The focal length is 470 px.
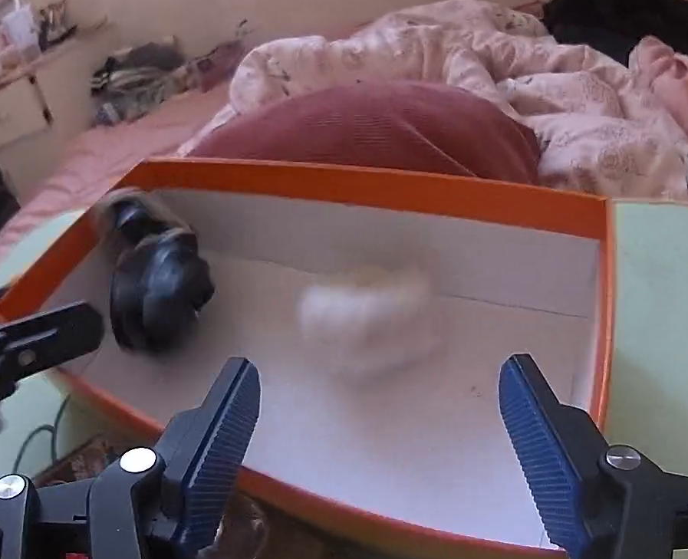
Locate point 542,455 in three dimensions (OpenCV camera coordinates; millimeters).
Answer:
(38, 35, 81)

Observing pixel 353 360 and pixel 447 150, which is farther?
pixel 447 150

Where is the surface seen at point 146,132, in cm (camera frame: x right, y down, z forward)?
(-52.4, -37.4, 111.9)

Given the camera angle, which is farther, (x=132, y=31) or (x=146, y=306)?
(x=132, y=31)

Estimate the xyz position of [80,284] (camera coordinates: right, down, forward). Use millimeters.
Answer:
(-140, 5, 225)

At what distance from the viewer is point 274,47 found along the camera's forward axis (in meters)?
0.670

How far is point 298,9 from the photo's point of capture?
1.182 m

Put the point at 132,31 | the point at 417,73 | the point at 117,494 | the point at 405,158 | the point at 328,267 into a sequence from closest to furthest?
the point at 117,494 → the point at 328,267 → the point at 405,158 → the point at 417,73 → the point at 132,31

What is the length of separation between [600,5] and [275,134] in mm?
902

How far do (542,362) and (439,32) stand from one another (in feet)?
1.846

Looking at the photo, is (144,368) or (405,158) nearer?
(144,368)

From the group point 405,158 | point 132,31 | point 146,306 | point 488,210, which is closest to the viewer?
point 488,210

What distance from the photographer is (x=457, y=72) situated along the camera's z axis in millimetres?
541

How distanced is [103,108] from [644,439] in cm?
148.7

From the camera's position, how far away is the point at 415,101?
0.324 m

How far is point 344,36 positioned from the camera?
1.162 metres

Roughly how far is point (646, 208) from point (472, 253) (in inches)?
5.46

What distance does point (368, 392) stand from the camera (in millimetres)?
189

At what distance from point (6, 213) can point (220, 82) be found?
0.934m

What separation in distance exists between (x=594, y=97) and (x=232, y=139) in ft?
1.301

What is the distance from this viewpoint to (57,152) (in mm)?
1178

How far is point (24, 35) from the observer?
99.5 centimetres

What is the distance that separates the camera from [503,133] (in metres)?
0.321
